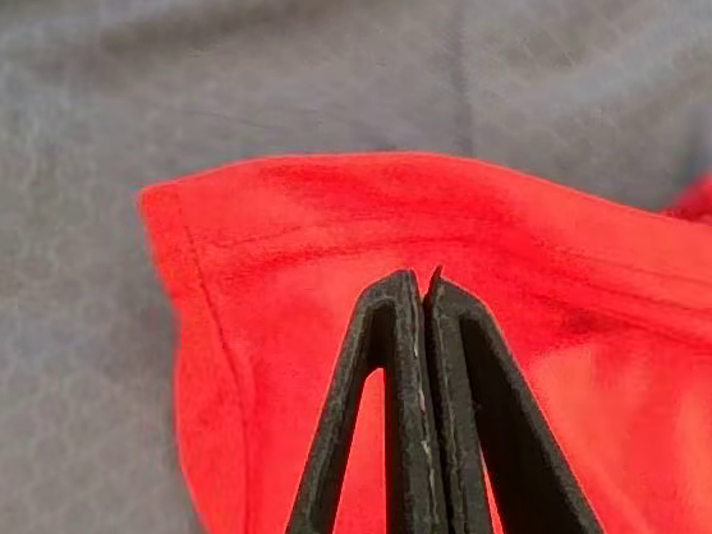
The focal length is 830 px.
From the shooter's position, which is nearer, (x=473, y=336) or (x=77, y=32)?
(x=473, y=336)

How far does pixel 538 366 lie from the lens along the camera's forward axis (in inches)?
7.29

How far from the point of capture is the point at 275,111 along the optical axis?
0.199m

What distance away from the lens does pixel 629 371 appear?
7.64 inches

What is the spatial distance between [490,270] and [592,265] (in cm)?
2.2

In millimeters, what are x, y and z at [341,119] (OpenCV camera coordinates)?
(-4, -35, 202)

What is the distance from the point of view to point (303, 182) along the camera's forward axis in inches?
6.99

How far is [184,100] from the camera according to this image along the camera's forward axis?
0.195 m

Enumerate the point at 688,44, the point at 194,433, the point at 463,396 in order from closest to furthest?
the point at 463,396
the point at 194,433
the point at 688,44

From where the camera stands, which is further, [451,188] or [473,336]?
[451,188]

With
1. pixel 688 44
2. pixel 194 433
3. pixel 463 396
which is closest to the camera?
pixel 463 396

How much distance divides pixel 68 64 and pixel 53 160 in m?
0.023

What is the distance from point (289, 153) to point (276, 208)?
0.061 ft

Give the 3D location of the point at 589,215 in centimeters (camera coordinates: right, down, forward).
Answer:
(5.1, -1.1, 18.3)

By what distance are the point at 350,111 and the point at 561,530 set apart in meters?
0.134

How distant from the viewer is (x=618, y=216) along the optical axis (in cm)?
18.5

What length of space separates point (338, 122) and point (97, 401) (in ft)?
0.279

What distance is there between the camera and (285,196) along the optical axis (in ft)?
0.604

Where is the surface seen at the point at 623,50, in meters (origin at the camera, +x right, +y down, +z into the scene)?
(0.069, -0.056, 0.221)

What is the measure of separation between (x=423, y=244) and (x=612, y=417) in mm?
60

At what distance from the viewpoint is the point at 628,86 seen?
218 mm

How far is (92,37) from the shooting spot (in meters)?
0.193

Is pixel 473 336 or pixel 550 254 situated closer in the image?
pixel 473 336
